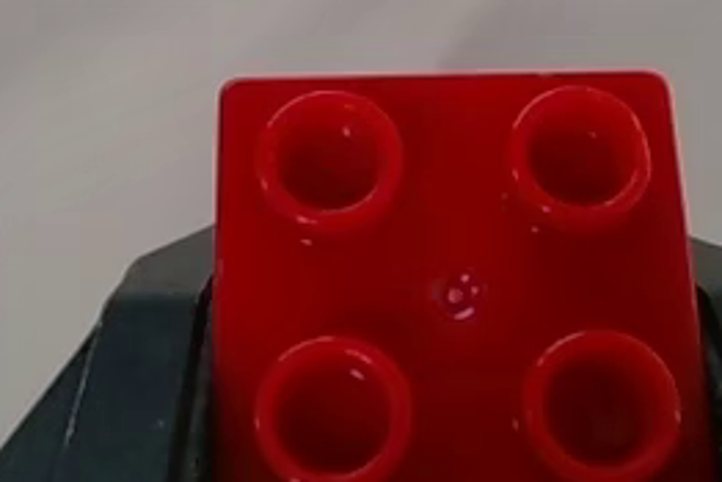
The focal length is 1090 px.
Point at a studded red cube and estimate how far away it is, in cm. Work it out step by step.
Pixel: (458, 334)
Edge pixels: (214, 316), (693, 305)
Size in the image = √((693 − 214)² + (316 − 305)²) = 479 px
Real size ≈ 3.2 cm
Depth = focal length × real size ÷ size in the image = 1090 × 3.2 ÷ 479 = 7.3 cm
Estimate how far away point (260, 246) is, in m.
0.074
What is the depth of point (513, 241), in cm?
7.4
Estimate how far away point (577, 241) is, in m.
0.074
